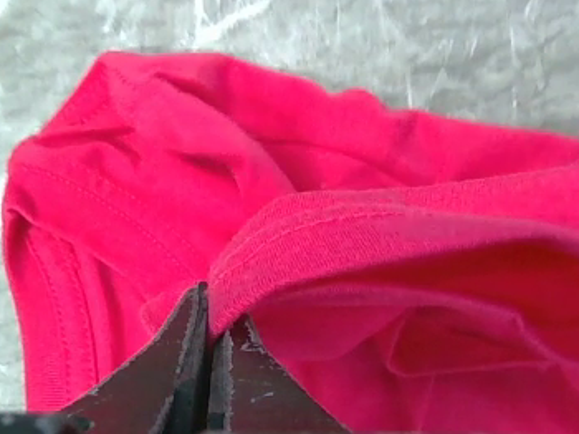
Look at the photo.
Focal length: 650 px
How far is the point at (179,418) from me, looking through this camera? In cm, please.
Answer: Somewhere near 7.9 cm.
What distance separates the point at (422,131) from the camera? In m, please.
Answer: Its depth is about 0.228 m.
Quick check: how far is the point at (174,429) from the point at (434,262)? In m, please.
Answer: I get 0.120 m.
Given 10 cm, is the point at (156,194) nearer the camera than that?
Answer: no
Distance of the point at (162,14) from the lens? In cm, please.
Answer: Depth: 23.8 cm.
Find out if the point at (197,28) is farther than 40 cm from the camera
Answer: no
